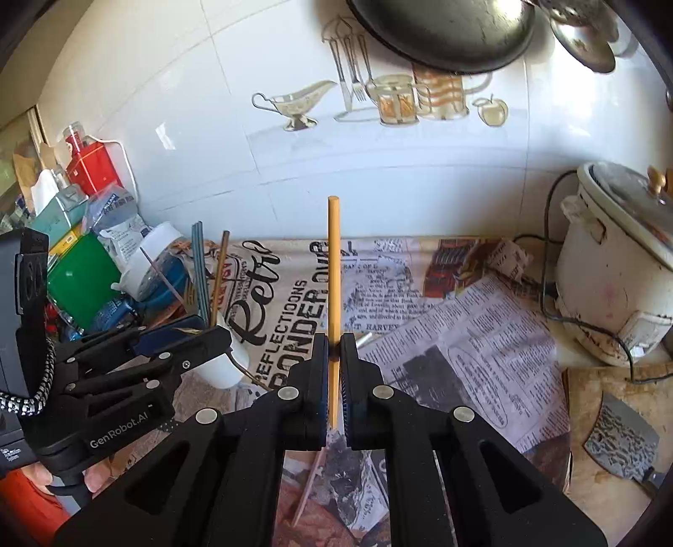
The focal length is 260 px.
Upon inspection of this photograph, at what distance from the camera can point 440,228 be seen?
0.397 metres

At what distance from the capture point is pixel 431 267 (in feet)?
1.385

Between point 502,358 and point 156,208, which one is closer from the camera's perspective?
point 502,358

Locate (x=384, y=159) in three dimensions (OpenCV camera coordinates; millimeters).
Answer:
(81, -174, 347)

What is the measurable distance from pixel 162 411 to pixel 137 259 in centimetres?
43.6

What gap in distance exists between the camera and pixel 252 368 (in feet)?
1.169

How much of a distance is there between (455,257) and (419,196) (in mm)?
126

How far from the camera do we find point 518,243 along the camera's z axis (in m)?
0.341

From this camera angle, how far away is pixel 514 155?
27.5cm

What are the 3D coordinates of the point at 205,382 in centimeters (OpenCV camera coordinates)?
(-19.4, 16.4, 35.2)

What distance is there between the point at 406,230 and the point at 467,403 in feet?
0.939

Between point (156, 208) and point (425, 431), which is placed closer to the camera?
point (425, 431)

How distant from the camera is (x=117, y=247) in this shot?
1.291 feet

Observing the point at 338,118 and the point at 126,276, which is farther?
the point at 126,276

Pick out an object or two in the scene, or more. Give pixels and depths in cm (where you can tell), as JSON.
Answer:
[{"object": "cup", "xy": [223, 366], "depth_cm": 31.3}, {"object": "yellow chopstick", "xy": [333, 269], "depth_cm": 12.6}, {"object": "cleaver", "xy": [623, 438]}]

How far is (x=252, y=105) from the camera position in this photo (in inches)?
12.74

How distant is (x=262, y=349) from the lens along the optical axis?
14.92 inches

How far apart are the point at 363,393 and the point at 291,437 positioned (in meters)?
0.027
